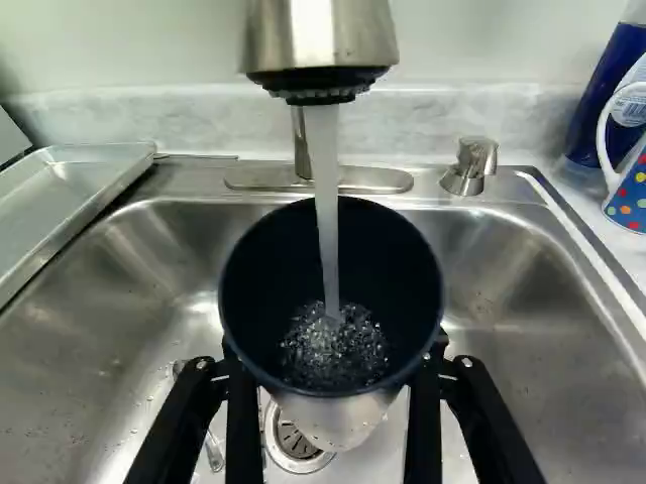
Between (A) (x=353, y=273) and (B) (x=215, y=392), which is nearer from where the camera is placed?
(B) (x=215, y=392)

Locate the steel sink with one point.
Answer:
[535, 293]

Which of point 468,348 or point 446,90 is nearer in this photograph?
point 446,90

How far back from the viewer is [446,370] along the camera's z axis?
0.12 metres

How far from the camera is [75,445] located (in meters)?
0.27

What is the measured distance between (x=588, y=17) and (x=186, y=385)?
535 millimetres

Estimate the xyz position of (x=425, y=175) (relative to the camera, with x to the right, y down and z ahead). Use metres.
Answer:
(0.130, -0.107, 0.337)

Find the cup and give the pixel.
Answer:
[343,413]

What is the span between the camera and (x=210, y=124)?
372 mm

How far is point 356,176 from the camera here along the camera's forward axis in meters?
0.33

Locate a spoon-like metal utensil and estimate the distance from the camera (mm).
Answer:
[214, 453], 300 mm

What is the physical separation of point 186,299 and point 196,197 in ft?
0.63

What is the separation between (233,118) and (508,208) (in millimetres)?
399

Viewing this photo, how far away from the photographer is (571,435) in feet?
0.67

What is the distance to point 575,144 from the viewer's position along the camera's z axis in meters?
0.29

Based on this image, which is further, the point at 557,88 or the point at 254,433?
the point at 557,88

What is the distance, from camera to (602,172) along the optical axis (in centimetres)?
28.3

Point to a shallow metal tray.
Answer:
(81, 201)

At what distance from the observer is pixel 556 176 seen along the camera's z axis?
33.1 cm

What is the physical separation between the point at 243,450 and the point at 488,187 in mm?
371

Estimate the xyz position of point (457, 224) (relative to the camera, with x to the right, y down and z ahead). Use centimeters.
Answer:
(15.8, -3.5, 30.4)
